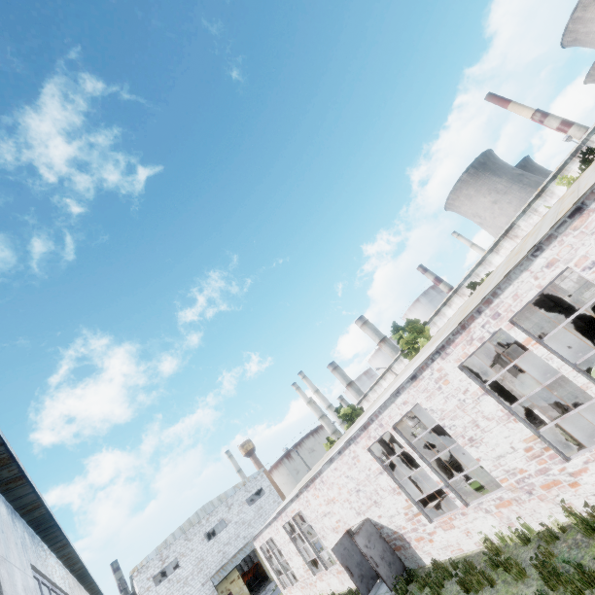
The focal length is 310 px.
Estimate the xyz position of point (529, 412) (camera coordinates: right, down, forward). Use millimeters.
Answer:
(12061, 6046, 16341)

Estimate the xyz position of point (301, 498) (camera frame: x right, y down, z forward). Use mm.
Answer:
(217, 11223, 17169)

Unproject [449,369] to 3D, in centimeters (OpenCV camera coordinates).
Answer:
(445, 215, 918)

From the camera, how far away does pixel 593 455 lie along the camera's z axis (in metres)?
7.25

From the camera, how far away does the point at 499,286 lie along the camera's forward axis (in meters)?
7.74

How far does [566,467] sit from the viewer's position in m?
7.69

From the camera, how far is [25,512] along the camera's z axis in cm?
621

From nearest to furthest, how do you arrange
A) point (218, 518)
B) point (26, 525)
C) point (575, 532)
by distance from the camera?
point (26, 525) → point (575, 532) → point (218, 518)

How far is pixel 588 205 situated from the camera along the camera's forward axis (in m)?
6.29

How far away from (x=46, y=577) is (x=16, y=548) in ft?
8.58

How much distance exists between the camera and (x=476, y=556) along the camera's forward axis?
9743 millimetres

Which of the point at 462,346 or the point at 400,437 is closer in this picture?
the point at 462,346

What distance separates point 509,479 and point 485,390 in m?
2.64

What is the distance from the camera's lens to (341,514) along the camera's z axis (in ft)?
48.8

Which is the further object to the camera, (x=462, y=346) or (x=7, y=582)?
(x=462, y=346)

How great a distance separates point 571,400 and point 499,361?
18.3 feet

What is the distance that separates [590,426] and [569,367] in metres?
5.47

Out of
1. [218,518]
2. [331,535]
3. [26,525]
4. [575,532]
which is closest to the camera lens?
[26,525]

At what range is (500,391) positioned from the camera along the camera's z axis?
19934 mm

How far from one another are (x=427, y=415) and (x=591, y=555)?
18.4 metres

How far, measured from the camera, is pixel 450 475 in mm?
14041

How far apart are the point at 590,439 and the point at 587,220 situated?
24.9ft

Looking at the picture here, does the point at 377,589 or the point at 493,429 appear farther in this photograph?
the point at 377,589
